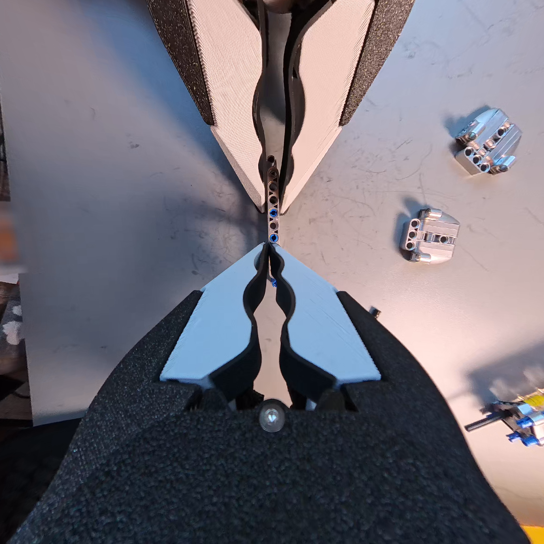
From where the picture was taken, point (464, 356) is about 19.0 cm away.
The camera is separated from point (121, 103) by 15.9 cm.
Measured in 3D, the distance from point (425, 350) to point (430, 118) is 17.8 cm.
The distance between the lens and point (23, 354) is 19.4 cm.
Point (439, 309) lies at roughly 18.5 cm from the camera.
